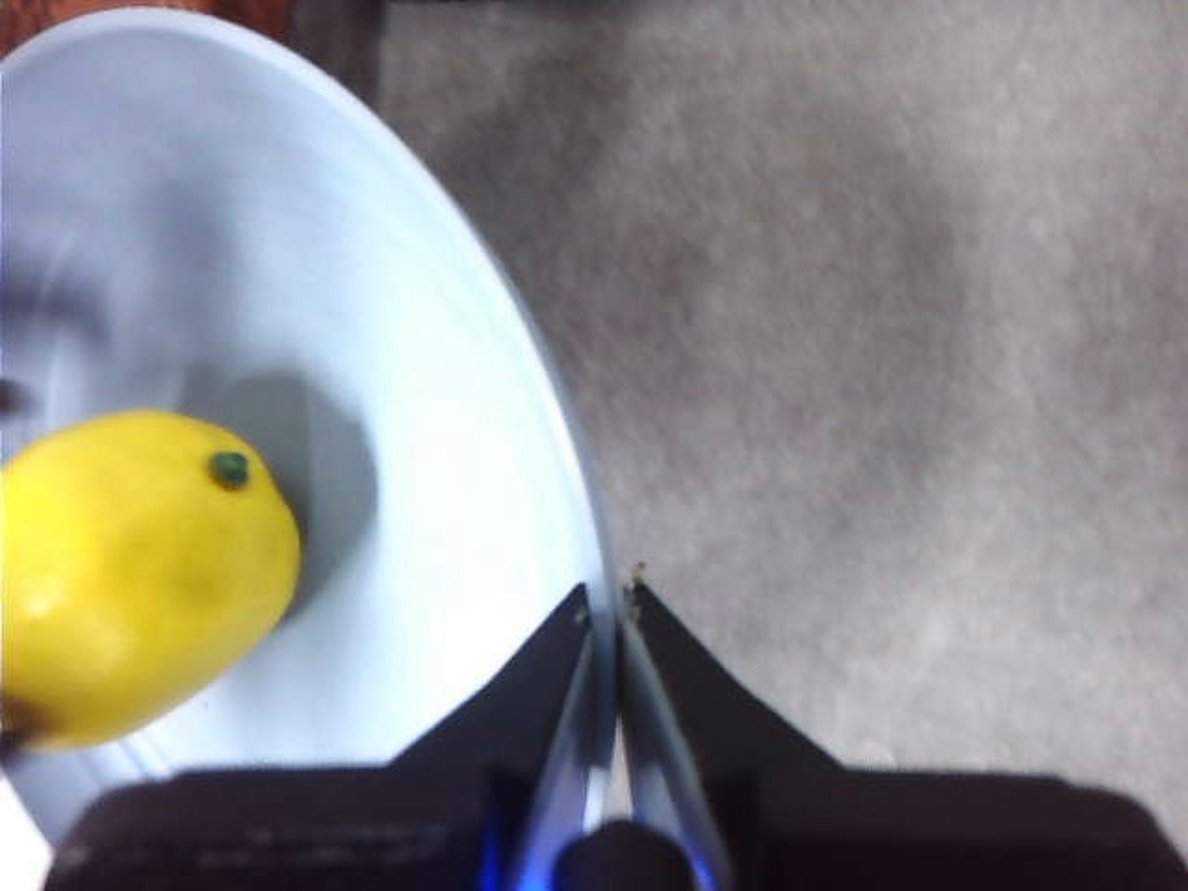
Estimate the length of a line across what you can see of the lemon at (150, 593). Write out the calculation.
Real size ≈ 6.2 cm
Endpoints: (150, 411), (150, 719)
Size in pixels = 719 - 411 = 308 px
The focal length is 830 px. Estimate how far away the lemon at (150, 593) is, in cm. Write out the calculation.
Depth = focal length * real size / size in pixels = 830 * 6.2 / 308 = 16.7 cm
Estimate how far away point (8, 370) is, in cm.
19.3
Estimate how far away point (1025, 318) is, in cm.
19.2
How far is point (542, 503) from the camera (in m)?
0.146
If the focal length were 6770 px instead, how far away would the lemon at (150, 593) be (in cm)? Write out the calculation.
Depth = focal length * real size / size in pixels = 6770 * 6.2 / 308 = 136.3 cm
